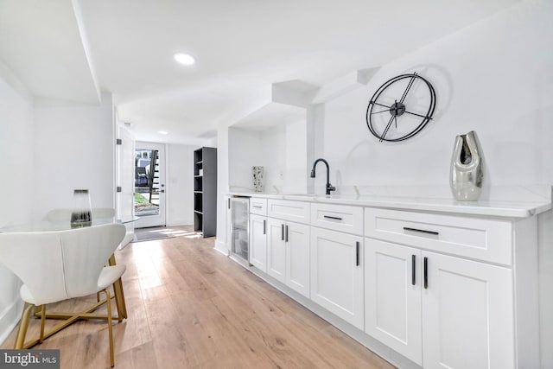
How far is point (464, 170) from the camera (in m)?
1.312
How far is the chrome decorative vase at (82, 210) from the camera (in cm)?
186.4
